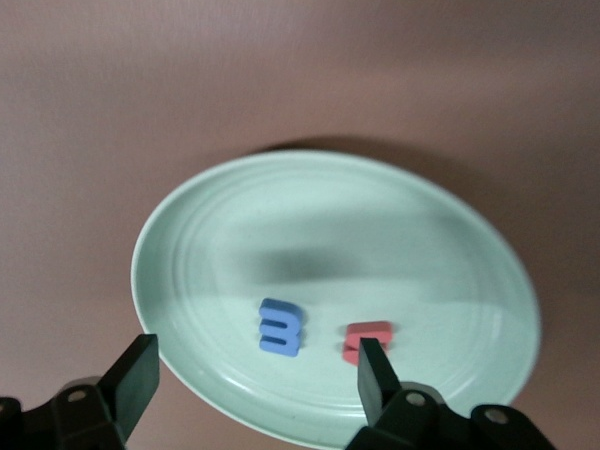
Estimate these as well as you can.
Question: In end-effector terms, how much left/right and up/down until the tool tip points at the green plate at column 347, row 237 in meters? A rough figure will do. Tell me briefly.
Answer: It needs 0.04 metres to the right and 0.05 metres up.

Question: What's the depth to the green plate in meters? A rough figure will do. Tell me briefly.
Answer: It's 0.19 metres away.

